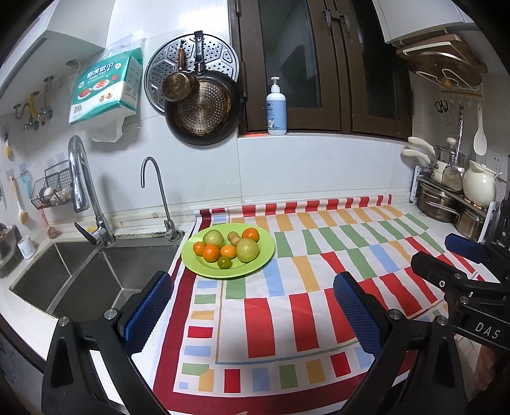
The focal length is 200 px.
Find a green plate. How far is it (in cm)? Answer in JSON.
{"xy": [195, 262], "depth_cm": 41.0}
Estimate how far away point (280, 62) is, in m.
0.508
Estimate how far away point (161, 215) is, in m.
0.625
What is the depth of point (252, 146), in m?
0.561
